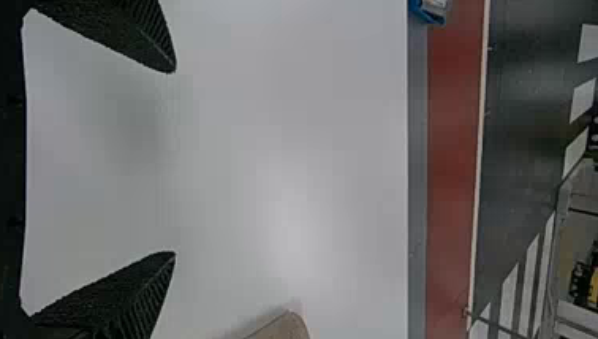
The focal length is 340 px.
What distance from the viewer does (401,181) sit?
0.466 m

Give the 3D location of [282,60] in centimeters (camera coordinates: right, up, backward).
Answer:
(-1.5, 9.8, -30.8)

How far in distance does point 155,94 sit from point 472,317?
12.307ft

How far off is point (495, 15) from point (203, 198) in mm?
3135

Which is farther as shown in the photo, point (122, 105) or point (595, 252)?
point (595, 252)

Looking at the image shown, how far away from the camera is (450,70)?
87.82 inches

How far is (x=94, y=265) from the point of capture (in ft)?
0.772

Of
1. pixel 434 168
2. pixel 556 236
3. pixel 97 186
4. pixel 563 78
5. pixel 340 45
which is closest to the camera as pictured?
pixel 97 186

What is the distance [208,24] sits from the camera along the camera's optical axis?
0.258 metres

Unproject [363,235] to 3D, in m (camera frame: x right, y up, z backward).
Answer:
(0.081, -0.083, -0.431)

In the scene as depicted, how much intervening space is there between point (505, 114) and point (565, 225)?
413.0 centimetres

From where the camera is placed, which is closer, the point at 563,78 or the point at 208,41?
the point at 208,41

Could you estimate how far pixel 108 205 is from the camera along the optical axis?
0.234 metres

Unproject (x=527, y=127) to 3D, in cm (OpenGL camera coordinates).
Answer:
(252.2, 46.2, -363.7)

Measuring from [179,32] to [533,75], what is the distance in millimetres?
4315

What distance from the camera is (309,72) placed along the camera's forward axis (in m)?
0.330

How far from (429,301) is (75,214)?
2.753m

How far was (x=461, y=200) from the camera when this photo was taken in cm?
266.8

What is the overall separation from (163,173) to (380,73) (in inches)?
10.65

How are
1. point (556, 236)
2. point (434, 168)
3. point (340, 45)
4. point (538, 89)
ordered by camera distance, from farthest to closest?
point (556, 236) > point (538, 89) > point (434, 168) > point (340, 45)

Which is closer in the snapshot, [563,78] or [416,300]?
[416,300]

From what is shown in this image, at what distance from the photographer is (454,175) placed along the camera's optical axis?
252.0 centimetres

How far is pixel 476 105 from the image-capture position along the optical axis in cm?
262.3
